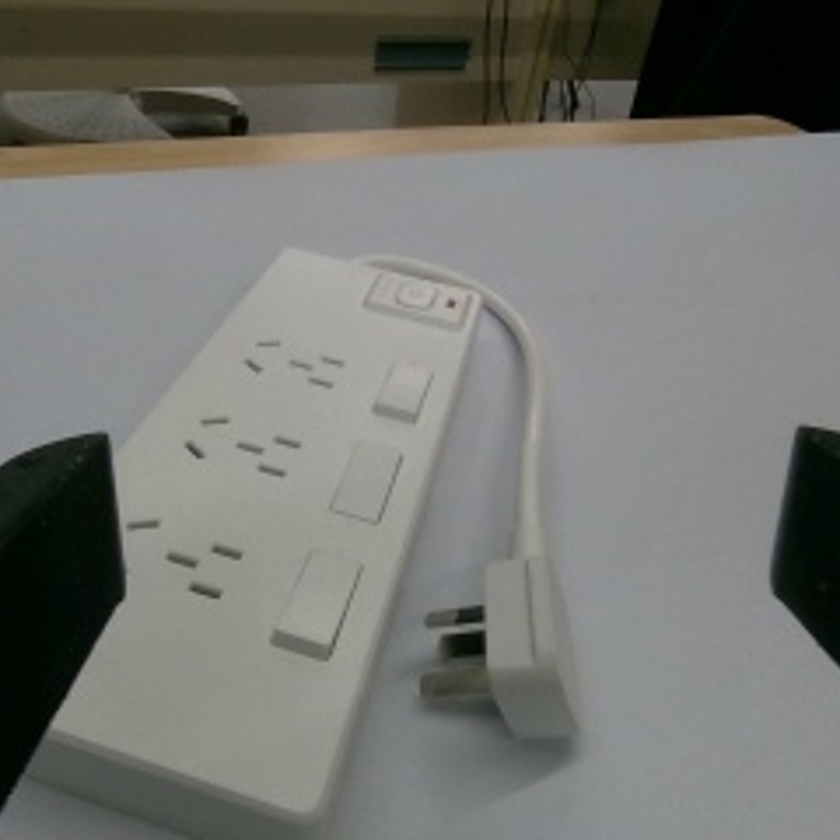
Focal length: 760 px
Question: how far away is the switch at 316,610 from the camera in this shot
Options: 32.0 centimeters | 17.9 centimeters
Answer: 17.9 centimeters

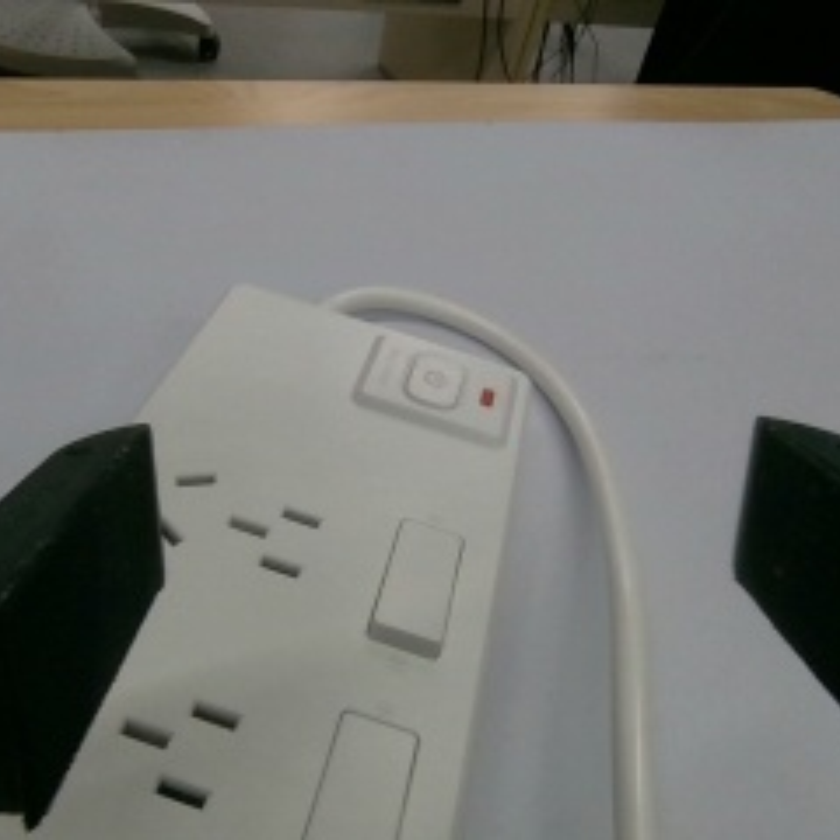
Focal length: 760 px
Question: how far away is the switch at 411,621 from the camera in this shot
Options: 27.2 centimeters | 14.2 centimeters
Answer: 14.2 centimeters

